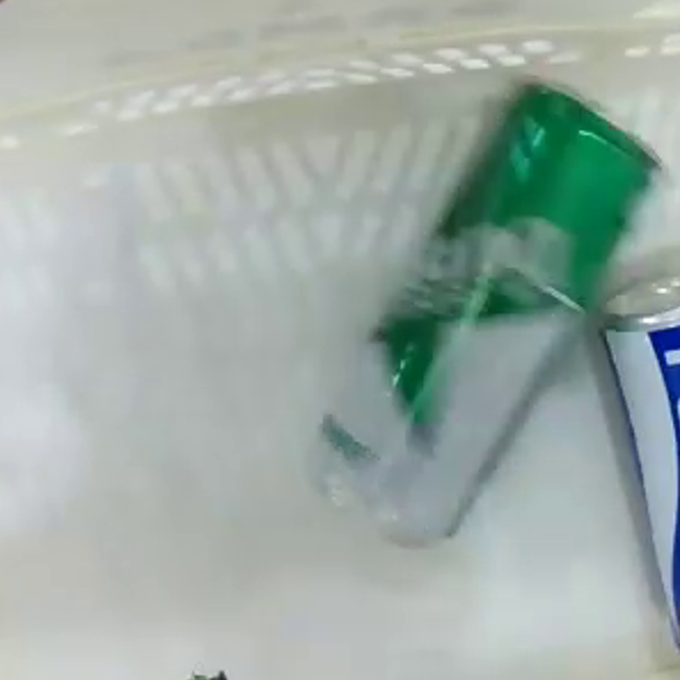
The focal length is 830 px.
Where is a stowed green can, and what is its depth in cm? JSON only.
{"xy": [502, 285], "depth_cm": 23.3}
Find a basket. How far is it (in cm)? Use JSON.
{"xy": [49, 255], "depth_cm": 24.9}
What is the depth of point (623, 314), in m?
0.243
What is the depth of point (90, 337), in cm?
25.8
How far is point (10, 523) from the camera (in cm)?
27.5
